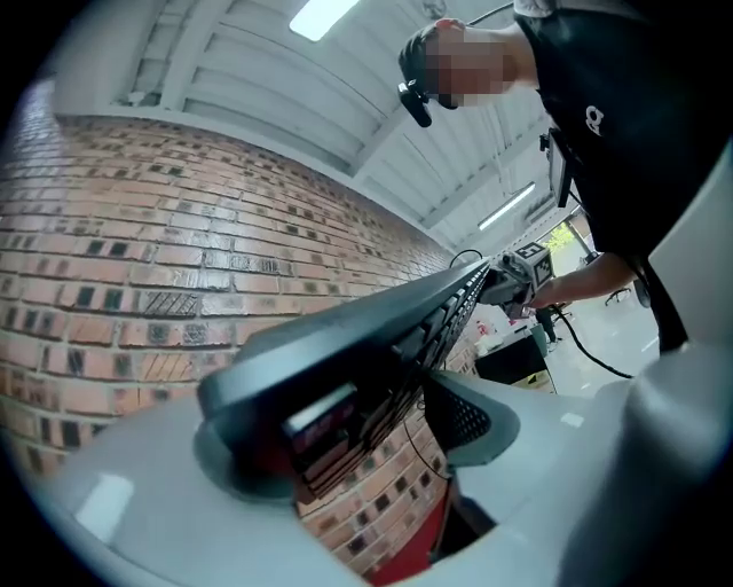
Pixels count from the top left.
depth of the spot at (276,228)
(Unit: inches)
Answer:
21.1 inches
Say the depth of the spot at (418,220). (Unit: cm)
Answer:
265.1 centimeters
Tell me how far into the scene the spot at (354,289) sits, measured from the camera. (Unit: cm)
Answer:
63.1 centimeters
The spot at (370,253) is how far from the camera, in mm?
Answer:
857 millimeters
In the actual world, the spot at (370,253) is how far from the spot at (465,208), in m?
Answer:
2.853 meters
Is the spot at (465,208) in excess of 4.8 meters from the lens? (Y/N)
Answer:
N
